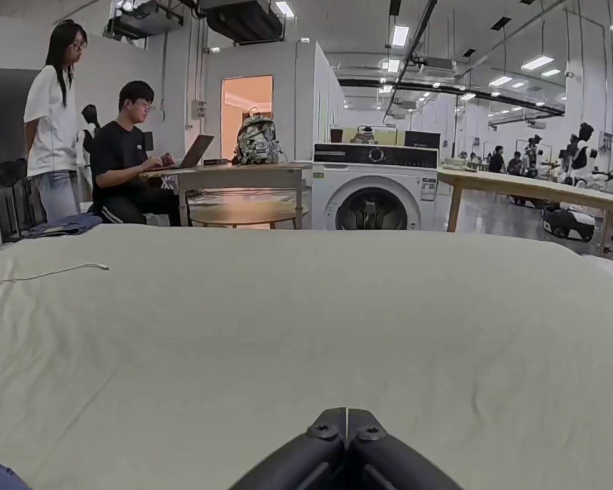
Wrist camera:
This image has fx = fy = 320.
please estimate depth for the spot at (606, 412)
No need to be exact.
It's about 9 in away.
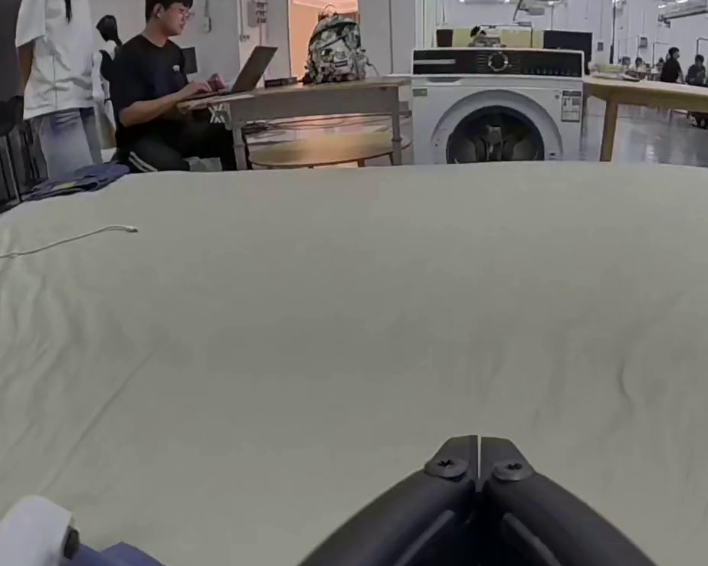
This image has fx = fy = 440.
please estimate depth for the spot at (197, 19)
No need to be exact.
It's about 213 in away.
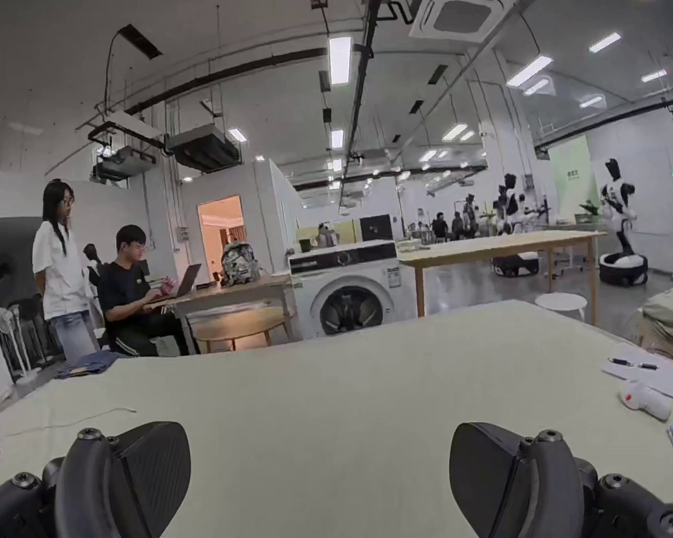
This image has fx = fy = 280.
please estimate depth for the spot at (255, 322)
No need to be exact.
It's about 72 in away.
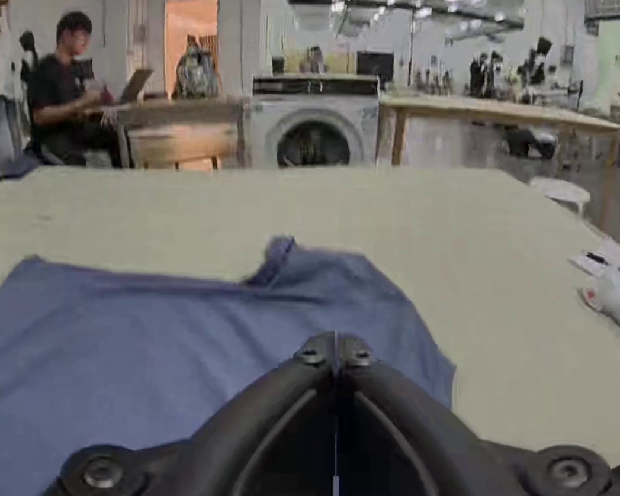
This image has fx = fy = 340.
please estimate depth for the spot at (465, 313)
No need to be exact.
It's about 17 in away.
